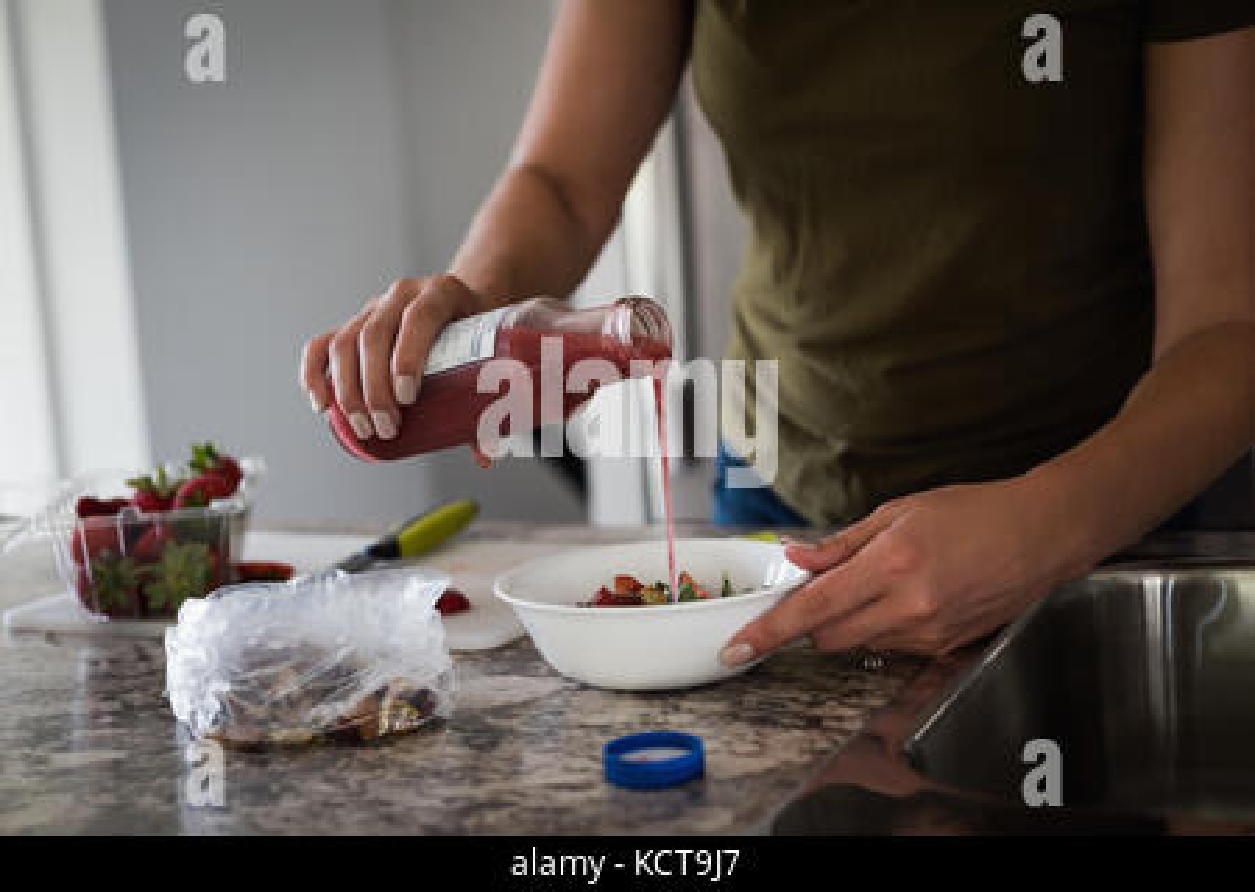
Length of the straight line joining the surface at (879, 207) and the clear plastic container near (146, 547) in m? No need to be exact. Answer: Around 0.5 meters.
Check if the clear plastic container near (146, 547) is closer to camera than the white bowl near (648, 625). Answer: No.
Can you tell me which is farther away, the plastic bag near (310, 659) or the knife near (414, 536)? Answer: The knife.
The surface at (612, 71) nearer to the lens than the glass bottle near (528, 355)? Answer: No.
